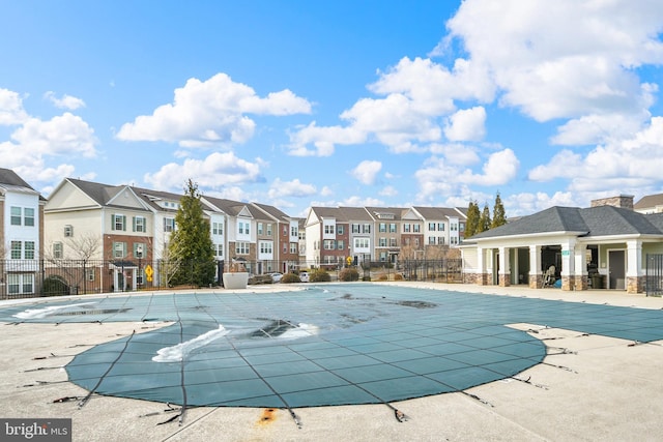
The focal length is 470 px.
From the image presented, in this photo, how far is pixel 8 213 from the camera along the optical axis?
3238cm

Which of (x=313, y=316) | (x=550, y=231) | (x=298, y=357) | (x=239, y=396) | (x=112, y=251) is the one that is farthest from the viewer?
(x=112, y=251)

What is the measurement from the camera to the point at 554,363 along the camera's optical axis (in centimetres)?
787

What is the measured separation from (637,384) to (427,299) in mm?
13225

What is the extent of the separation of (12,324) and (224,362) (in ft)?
27.6

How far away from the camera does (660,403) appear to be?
5.87 metres

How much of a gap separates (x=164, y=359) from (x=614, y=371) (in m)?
7.37

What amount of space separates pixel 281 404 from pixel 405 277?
35.9 metres

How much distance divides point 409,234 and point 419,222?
248 centimetres

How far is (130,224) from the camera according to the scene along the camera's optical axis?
40375 mm

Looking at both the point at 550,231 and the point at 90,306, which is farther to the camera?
the point at 550,231

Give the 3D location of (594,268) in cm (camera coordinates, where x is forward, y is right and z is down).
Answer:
(2611, 1451, 263)

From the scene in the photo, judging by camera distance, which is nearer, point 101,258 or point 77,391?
point 77,391

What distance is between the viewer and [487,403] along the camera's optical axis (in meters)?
5.81

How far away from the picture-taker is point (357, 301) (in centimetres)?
1917

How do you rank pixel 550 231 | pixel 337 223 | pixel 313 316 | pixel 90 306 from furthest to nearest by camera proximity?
pixel 337 223, pixel 550 231, pixel 90 306, pixel 313 316

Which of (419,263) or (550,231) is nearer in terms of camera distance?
(550,231)

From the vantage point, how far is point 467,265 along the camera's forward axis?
3155 centimetres

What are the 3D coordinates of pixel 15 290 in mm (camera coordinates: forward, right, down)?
(32594, -21834, 4788)

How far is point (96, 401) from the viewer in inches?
229

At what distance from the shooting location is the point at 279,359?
811cm

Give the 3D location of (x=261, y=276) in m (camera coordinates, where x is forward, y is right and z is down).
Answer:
(49.50, -7.33, 5.86)

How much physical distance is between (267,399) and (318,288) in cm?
2228
